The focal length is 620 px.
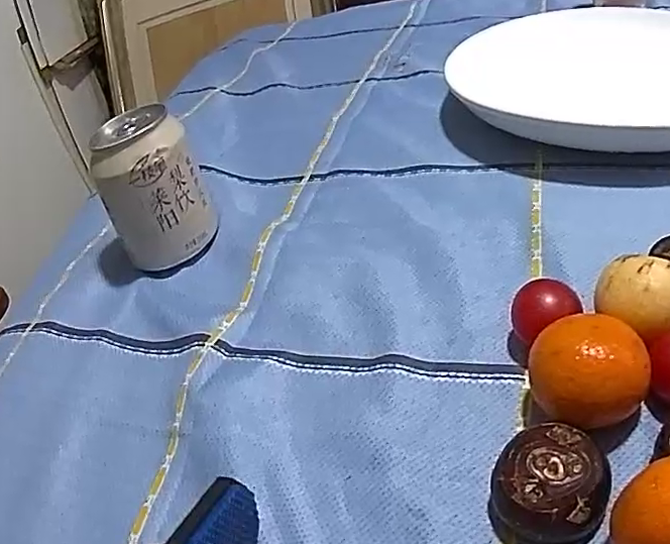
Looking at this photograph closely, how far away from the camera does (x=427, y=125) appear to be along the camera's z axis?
442mm

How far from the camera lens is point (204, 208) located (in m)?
0.384

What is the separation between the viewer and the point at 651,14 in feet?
1.509

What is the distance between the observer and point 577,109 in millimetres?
399

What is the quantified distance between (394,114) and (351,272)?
0.620 feet

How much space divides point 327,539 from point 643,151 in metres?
0.271

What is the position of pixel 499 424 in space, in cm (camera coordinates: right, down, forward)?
(6.3, 5.9, 23.0)

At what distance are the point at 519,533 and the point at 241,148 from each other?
0.374 metres

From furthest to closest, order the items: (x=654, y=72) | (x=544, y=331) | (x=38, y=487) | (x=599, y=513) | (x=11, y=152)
1. (x=11, y=152)
2. (x=654, y=72)
3. (x=38, y=487)
4. (x=544, y=331)
5. (x=599, y=513)

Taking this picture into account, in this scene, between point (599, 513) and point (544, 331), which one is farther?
point (544, 331)

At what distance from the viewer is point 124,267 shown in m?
0.397

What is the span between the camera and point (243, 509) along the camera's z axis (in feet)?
0.365

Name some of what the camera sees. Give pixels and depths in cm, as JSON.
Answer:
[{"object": "drink can", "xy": [156, 203], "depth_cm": 35.7}, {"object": "empty white plate", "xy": [621, 77], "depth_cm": 42.5}]

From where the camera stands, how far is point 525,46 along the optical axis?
475mm

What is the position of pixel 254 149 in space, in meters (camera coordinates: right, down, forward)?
(-0.065, -0.094, 0.479)

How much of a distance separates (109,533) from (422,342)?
165 millimetres

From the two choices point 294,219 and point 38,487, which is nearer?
point 38,487

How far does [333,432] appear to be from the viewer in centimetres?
24.9
